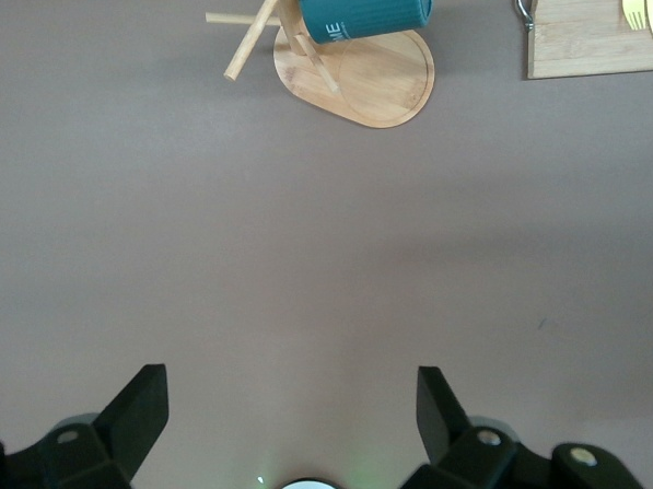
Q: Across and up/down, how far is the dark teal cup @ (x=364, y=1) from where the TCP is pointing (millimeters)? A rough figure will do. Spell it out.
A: Forty-six millimetres right, two hundred twenty-seven millimetres up
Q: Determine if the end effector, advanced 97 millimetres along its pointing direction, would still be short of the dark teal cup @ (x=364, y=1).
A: Yes
